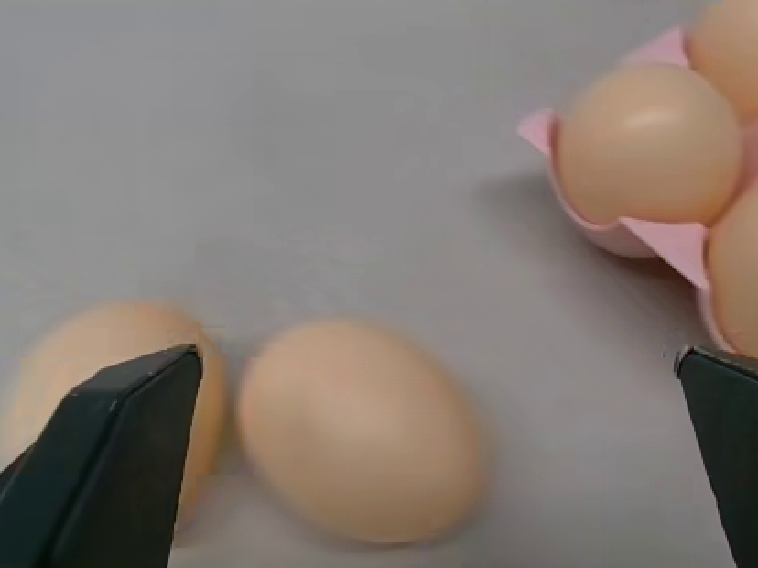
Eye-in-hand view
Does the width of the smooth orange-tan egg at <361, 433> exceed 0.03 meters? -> yes
